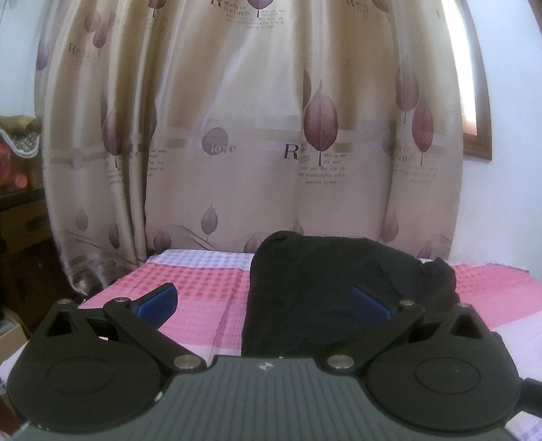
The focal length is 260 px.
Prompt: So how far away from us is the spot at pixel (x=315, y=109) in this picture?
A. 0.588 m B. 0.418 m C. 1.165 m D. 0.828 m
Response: A

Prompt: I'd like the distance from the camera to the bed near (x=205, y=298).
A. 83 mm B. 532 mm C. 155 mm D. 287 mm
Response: B

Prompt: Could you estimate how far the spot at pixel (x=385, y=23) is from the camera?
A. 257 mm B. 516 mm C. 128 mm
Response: B

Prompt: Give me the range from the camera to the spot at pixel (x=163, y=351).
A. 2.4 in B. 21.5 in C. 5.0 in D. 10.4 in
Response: A

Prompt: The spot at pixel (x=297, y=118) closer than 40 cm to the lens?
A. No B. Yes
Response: A

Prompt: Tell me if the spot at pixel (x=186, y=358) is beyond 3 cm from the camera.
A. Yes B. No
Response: A

